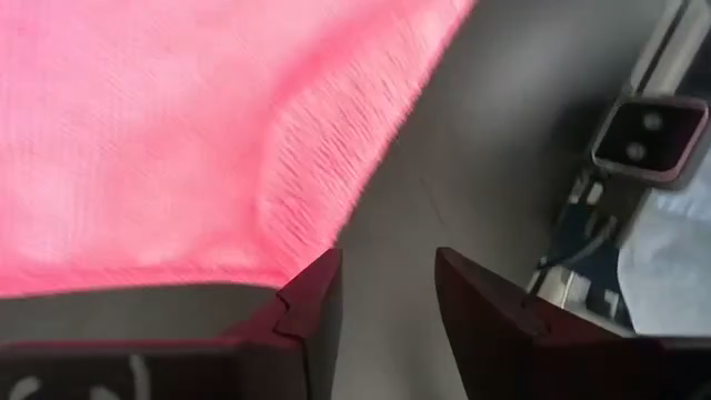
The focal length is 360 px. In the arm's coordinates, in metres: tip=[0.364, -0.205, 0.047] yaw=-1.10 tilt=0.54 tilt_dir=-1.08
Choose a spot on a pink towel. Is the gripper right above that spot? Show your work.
Pink towel: at (203, 112)
Going straight down, the gripper lands at: (326, 219)
Error right in the picture ≈ -0.039 m
Error up in the picture ≈ 0.044 m
Picture right, in the arm's axes = (cos(yaw), sin(yaw)) = (cos(-1.10), sin(-1.10)) = (0.454, -0.891)
Picture up, in the arm's axes = (-sin(yaw), cos(yaw)) = (0.891, 0.454)
Move = error right * picture right + error up * picture up = -0.039 * (0.454, -0.891) + 0.044 * (0.891, 0.454) = (0.021, 0.055) m
Target = tip + move = (0.364, -0.205) + (0.021, 0.055) = (0.385, -0.150) m
Length of the move = sqrt(0.021^2 + 0.055^2) = 0.059 m
Lined up (within 0.02 m)? 0.059 >= 0.02, so no
